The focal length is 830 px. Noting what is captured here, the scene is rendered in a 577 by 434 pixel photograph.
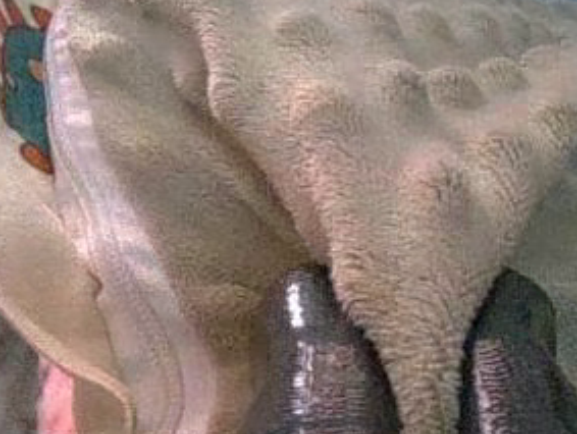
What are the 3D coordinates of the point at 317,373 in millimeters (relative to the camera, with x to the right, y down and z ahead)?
(2, 13, 67)

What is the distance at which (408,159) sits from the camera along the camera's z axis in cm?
10.0

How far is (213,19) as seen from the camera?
12.7cm

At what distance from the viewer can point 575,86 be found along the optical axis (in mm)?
133

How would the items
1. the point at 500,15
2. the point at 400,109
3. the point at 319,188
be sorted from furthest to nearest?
the point at 500,15 > the point at 400,109 > the point at 319,188

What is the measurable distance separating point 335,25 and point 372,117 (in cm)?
3.5

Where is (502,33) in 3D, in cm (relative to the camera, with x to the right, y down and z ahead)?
(4.2, -3.5, 16.2)

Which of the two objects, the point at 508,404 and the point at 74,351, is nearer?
the point at 508,404

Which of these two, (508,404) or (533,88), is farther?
(533,88)

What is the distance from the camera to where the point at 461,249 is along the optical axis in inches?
3.30

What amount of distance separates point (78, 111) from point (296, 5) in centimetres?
4.0

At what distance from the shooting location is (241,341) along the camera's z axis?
0.336ft

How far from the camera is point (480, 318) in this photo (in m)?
0.077

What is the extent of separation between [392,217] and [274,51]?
0.150 feet

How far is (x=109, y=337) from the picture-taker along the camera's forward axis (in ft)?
0.384

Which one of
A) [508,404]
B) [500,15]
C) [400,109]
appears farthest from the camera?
[500,15]

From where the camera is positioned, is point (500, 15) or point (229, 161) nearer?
point (229, 161)

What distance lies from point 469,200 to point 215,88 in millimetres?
41

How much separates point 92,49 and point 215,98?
0.027 m

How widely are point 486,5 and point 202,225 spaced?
9.1 centimetres

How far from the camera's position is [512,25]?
0.554ft

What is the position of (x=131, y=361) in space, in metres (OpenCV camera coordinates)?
(-0.021, 0.019, 0.111)

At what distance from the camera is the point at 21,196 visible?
5.83 inches
